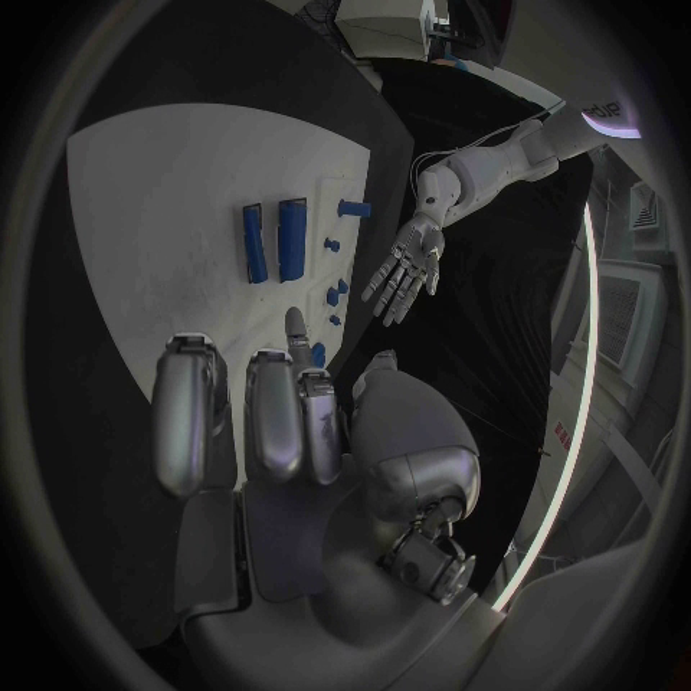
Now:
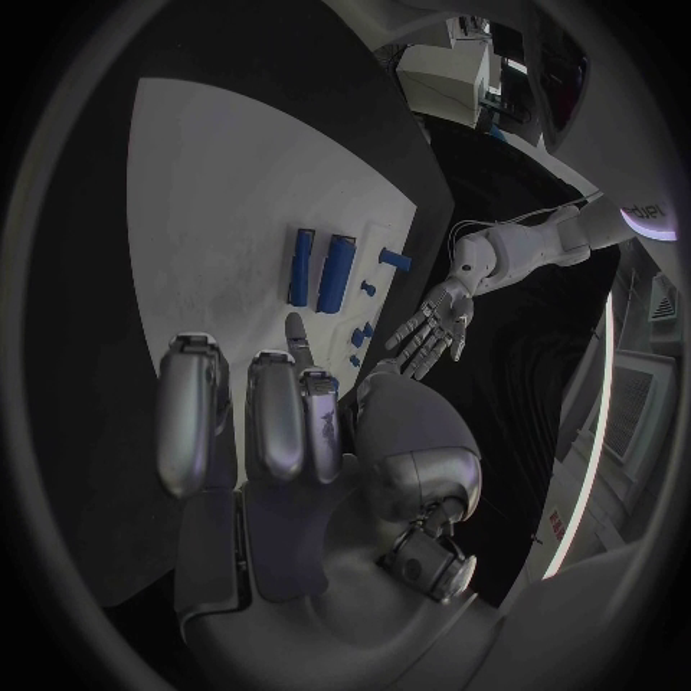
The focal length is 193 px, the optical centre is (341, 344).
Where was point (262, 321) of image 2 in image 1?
[230, 308]
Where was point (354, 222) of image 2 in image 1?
[303, 183]
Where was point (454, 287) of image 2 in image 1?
[421, 222]
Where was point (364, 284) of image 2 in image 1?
[327, 241]
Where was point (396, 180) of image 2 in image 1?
[342, 130]
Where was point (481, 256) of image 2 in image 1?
[444, 186]
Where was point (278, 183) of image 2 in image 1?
[215, 171]
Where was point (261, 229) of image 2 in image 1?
[208, 221]
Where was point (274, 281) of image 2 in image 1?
[232, 266]
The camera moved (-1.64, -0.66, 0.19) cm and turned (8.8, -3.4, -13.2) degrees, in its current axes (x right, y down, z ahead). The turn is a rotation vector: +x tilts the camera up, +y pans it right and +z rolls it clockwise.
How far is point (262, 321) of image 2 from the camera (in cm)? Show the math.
Match in image 1: (230, 308)
Lens distortion: too large to triangulate
Depth ≈ 18.8 cm
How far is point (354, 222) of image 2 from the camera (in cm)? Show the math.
Match in image 1: (303, 183)
Lens distortion: too large to triangulate
Depth ≈ 22.4 cm
